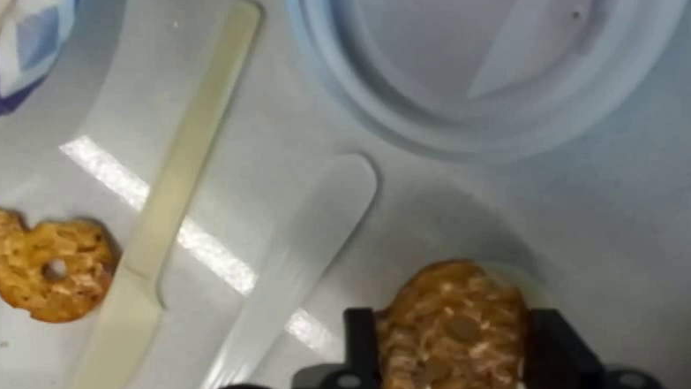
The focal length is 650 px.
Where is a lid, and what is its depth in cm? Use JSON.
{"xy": [494, 137], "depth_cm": 17.1}
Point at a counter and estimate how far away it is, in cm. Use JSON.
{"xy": [645, 225], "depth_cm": 17.9}
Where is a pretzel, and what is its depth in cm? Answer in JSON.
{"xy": [450, 359], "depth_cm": 16.2}
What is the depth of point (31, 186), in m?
0.19
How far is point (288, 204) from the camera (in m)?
0.18
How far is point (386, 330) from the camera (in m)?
0.17
